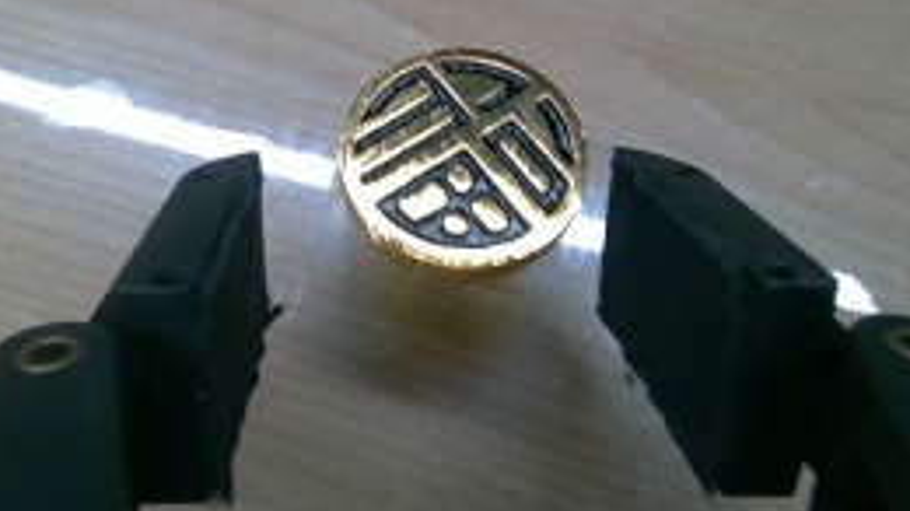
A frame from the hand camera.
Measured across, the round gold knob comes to 32 mm.
